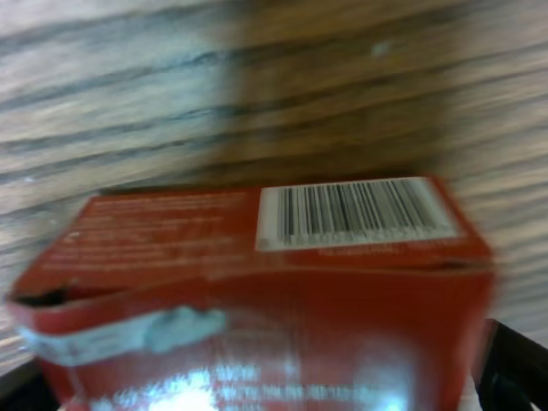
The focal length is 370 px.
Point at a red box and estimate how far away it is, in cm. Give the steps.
Pixel: (274, 298)
Edges: (8, 293), (491, 293)
Apparent size = 491 - 8 = 483 px
Actual size: about 7.1 cm
Distance = focal length * actual size / apparent size = 370 * 7.1 / 483 = 5.4 cm
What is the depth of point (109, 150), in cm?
7.4
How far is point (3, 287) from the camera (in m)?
0.090
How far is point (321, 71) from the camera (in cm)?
6.8
